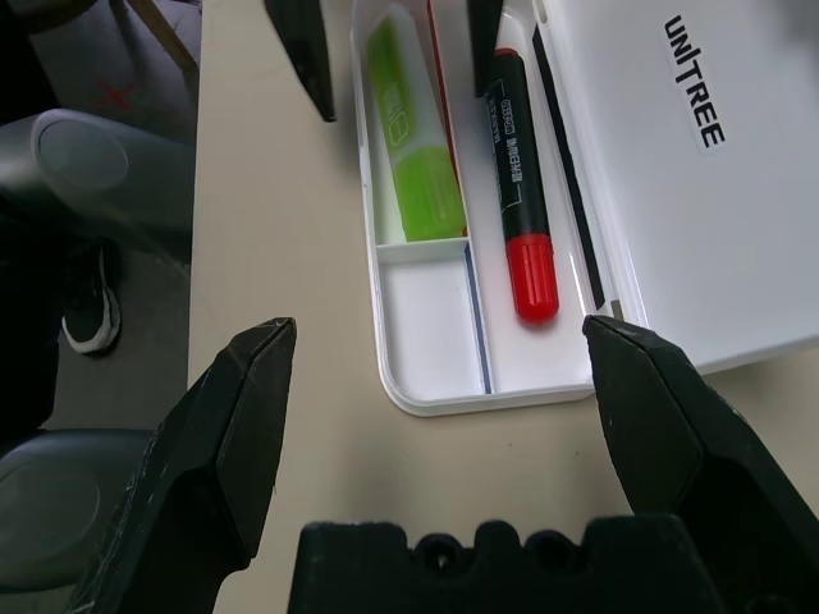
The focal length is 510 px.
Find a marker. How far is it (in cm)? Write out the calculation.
Position in the image: (530, 252)
Edge pixels: (499, 190), (542, 183)
Size in the image = sqrt((542 - 499)^2 + (190 - 183)^2) = 44 px
Real size: about 1.7 cm
Depth = focal length * real size / size in the image = 510 * 1.7 / 44 = 19.7 cm
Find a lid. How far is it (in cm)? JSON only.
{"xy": [692, 95], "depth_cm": 16.8}
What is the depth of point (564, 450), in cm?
18.2
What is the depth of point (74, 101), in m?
1.117
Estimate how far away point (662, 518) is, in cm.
6.2
